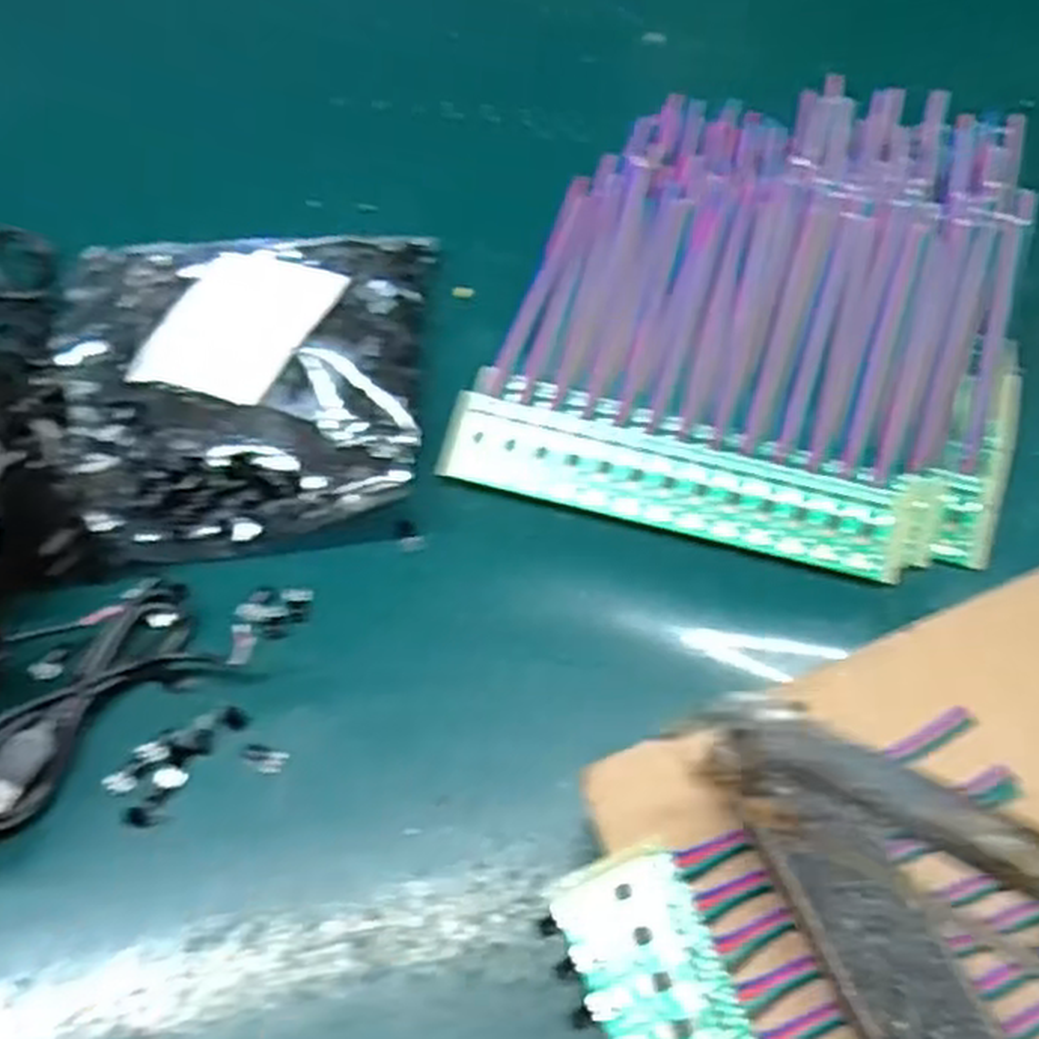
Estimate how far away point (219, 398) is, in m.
0.355
